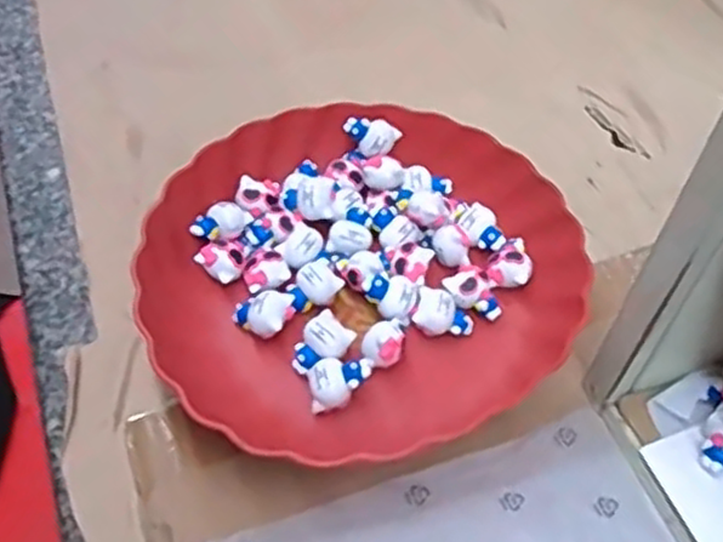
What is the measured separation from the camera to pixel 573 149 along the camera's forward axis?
549 mm

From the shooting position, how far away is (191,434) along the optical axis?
1.357 ft

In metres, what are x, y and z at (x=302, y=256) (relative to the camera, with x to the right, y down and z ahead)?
(-0.034, -0.009, 0.464)

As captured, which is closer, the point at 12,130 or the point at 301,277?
the point at 301,277

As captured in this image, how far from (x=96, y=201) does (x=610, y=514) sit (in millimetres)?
359

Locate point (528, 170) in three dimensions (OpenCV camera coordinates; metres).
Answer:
(0.104, -0.063, 0.478)

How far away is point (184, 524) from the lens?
1.270ft

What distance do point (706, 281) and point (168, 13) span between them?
0.49 metres

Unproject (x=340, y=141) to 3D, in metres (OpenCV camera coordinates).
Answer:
(-0.014, -0.087, 0.515)

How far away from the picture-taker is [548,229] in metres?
0.47

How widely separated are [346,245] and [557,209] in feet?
0.42

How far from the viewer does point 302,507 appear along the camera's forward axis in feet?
1.28

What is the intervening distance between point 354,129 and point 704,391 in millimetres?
259

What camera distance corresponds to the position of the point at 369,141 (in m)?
0.51

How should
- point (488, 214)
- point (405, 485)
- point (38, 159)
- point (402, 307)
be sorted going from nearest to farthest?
point (405, 485)
point (402, 307)
point (488, 214)
point (38, 159)

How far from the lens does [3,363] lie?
735 mm

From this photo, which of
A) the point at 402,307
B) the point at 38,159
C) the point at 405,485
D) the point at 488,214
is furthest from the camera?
the point at 38,159

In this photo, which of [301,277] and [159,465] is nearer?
[159,465]

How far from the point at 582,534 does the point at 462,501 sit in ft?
0.19

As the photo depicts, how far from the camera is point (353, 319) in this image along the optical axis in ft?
1.50

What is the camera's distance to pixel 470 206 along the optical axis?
50.0 centimetres

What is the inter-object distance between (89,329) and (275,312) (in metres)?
0.11

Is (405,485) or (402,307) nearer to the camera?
(405,485)
